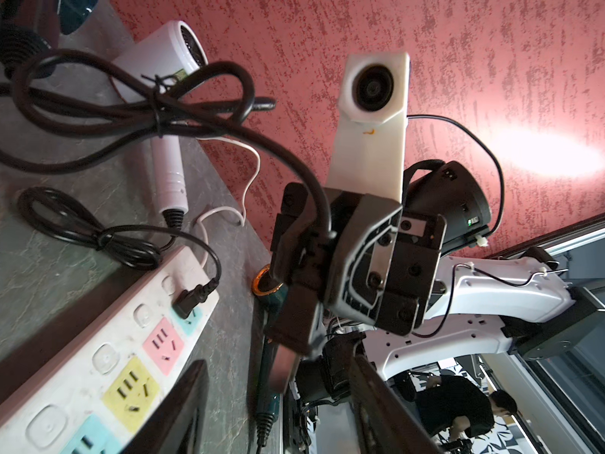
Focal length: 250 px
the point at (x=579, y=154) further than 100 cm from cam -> No.
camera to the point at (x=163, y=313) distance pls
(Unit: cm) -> Around 22.1 cm.
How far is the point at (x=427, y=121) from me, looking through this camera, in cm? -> Around 57.2 cm.
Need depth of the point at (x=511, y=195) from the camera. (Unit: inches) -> Around 26.8 in.
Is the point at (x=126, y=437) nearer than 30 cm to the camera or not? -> Yes.
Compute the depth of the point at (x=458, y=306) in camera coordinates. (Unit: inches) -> Around 12.3 in.
